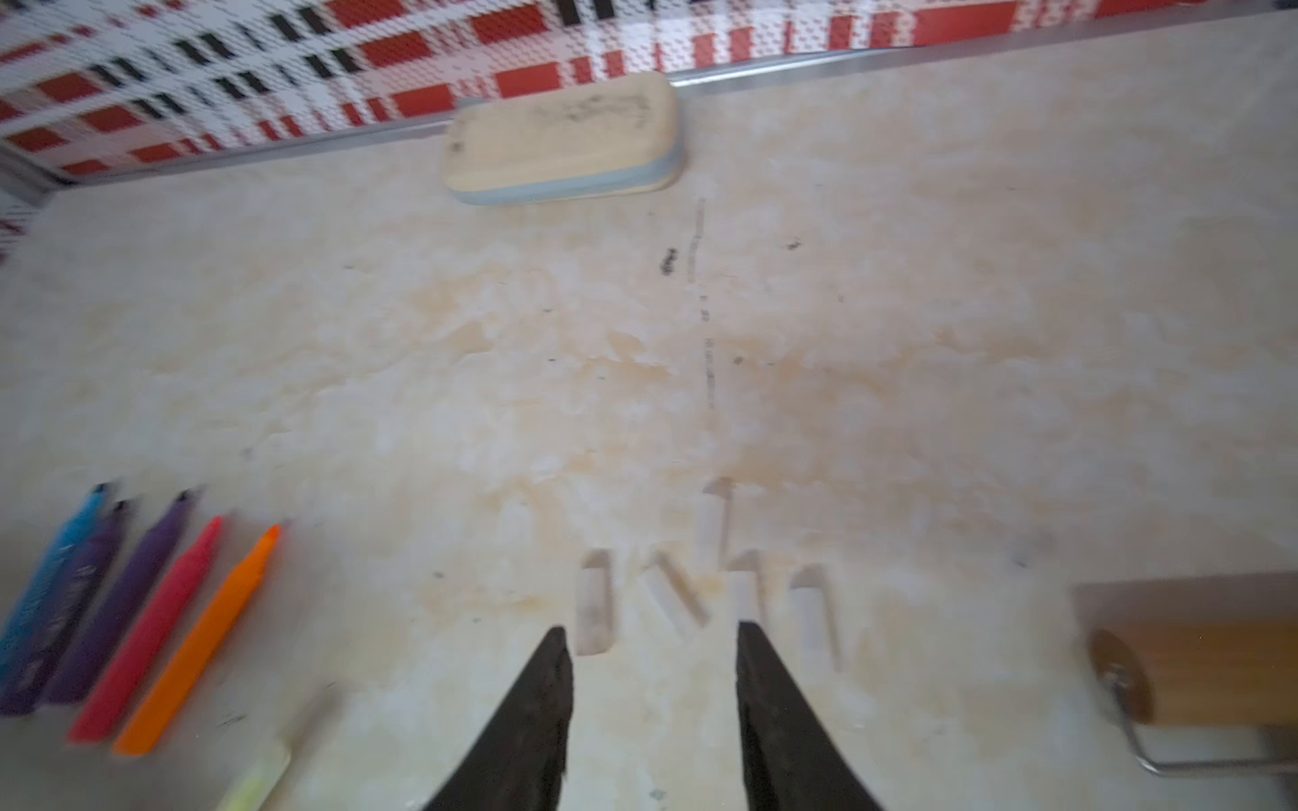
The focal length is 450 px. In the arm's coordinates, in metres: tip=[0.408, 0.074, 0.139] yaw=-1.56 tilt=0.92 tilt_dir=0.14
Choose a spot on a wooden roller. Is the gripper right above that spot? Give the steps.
Wooden roller: pixel (1178, 680)
Where the gripper would land: (702, 642)
Gap right in the image ≈ 0.162 m
Gap up in the image ≈ -0.009 m
Image right, in the arm's axes = (cos(yaw), sin(yaw)) = (cos(-1.56), sin(-1.56)) = (0.011, -1.000)
Image up, in the arm's axes = (-sin(yaw), cos(yaw)) = (1.000, 0.011)
Move = gap right × image right + gap up × image up = 0.162 × (0.011, -1.000) + (-0.009) × (1.000, 0.011) = (-0.007, -0.162) m
New position = tip + move = (0.408, 0.074) + (-0.007, -0.162) = (0.401, -0.088) m
Distance to move = √((-0.007)² + (-0.162)²) = 0.162 m
Lined up (within 0.02 m)? 0.162 ≥ 0.02, so no
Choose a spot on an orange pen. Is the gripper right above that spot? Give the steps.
Orange pen: pixel (186, 666)
Where the gripper would land: (702, 642)
Gap right in the image ≈ -0.289 m
Gap up in the image ≈ -0.015 m
Image right, in the arm's axes = (cos(yaw), sin(yaw)) = (cos(-1.56), sin(-1.56)) = (0.011, -1.000)
Image up, in the arm's axes = (-sin(yaw), cos(yaw)) = (1.000, 0.011)
Move = gap right × image right + gap up × image up = -0.289 × (0.011, -1.000) + (-0.015) × (1.000, 0.011) = (-0.018, 0.289) m
New position = tip + move = (0.408, 0.074) + (-0.018, 0.289) = (0.390, 0.363) m
Distance to move = √((-0.018)² + 0.289²) = 0.290 m
Lined up (within 0.02 m)? 0.290 ≥ 0.02, so no
